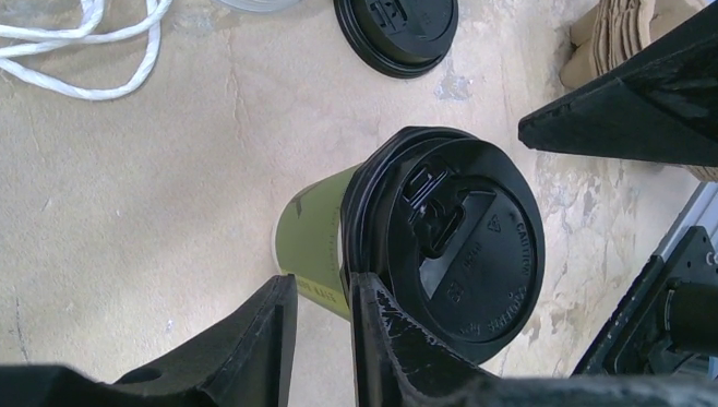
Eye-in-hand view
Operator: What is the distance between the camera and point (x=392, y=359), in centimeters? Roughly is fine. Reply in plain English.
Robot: 8 centimeters, roughly.
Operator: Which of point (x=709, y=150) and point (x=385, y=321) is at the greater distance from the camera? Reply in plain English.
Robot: I think point (x=709, y=150).
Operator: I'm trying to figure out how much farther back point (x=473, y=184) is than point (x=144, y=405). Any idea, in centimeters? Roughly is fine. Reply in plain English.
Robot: It's 13 centimeters deeper.
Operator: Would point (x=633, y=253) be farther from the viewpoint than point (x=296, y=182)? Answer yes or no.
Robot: Yes.
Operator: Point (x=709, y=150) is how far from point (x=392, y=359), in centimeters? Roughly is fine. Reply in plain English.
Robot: Around 13 centimeters, point to point.
